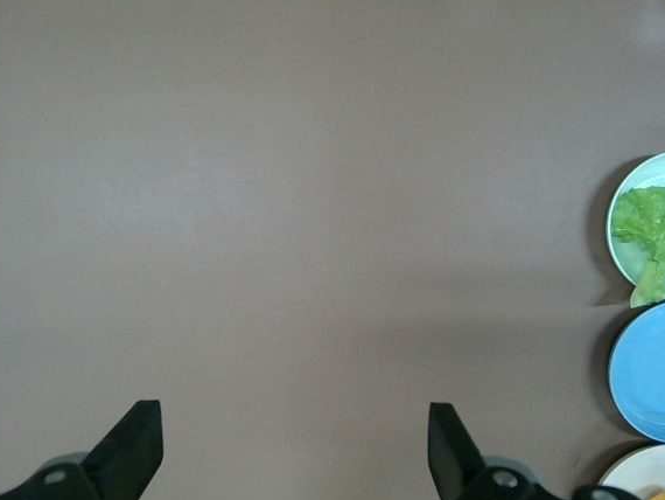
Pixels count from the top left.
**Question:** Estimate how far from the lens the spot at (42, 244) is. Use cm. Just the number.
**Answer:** 61.6

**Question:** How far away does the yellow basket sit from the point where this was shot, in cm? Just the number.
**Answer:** no yellow basket visible

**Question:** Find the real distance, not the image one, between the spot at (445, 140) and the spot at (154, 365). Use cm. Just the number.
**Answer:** 50.9

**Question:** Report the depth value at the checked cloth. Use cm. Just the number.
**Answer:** checked cloth not visible

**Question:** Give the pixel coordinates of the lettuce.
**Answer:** (652, 222)

